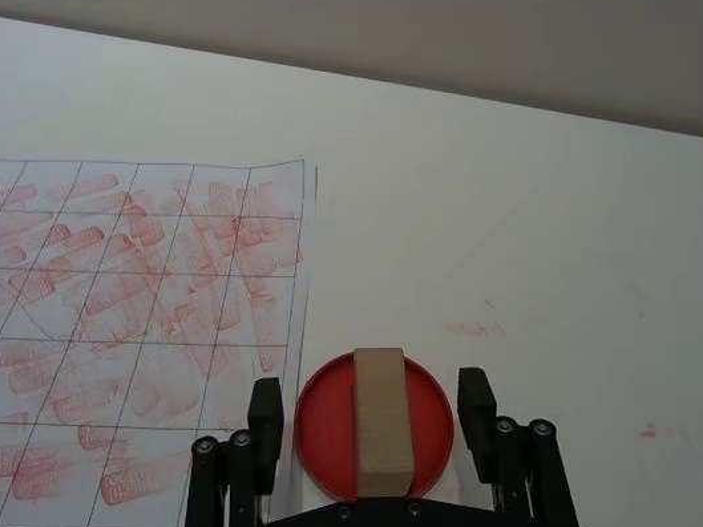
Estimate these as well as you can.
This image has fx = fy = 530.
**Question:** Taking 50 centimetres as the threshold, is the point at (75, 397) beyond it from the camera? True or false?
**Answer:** False.

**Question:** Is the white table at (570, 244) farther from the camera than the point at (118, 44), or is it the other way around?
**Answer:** I think the point at (118, 44).

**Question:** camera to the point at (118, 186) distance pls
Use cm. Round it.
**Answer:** 29 centimetres or so.

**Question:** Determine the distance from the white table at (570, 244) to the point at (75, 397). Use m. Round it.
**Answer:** roughly 0.25 metres

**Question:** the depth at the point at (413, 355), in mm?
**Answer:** About 239 millimetres.

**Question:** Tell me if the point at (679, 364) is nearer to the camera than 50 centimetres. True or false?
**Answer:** True.

